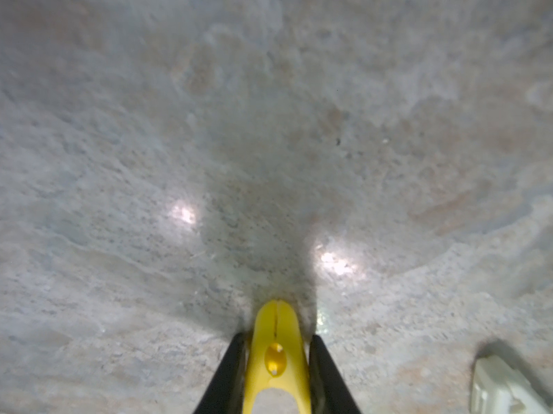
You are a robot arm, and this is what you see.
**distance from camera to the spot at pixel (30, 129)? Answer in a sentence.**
The camera is separated from the spot at pixel (30, 129) by 0.058 m.

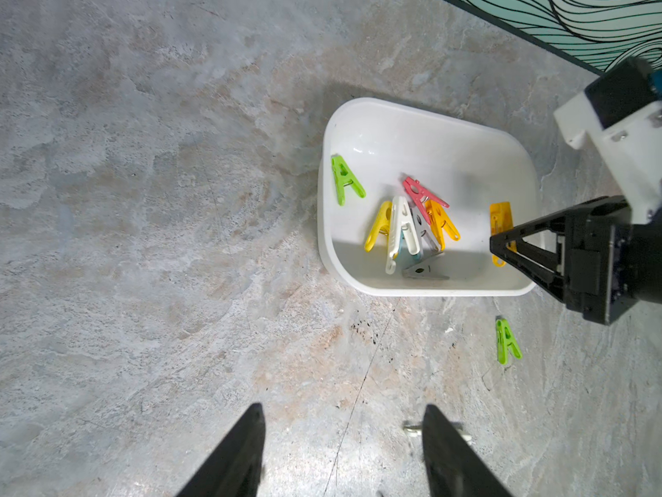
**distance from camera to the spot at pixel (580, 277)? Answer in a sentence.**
The camera is separated from the spot at pixel (580, 277) by 0.176 m.

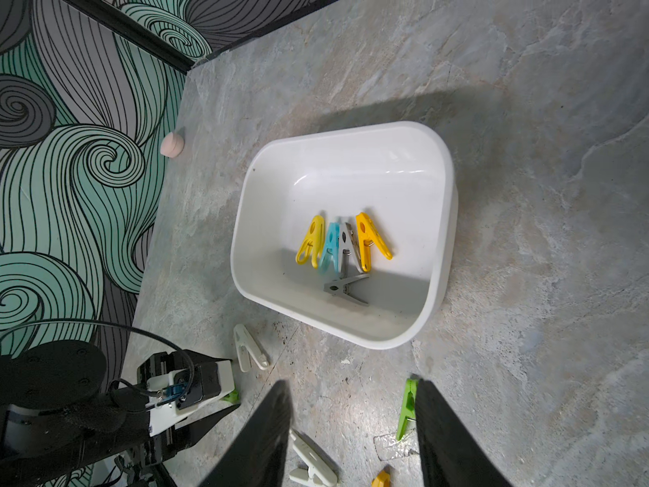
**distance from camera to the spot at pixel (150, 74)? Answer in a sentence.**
The camera is separated from the spot at pixel (150, 74) by 0.671 m.

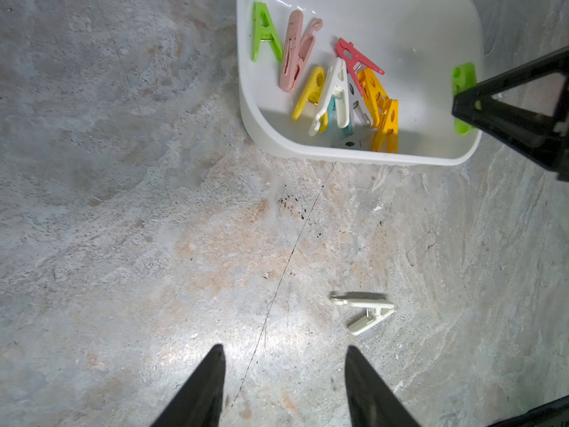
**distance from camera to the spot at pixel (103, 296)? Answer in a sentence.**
The camera is separated from the spot at pixel (103, 296) by 0.186 m.

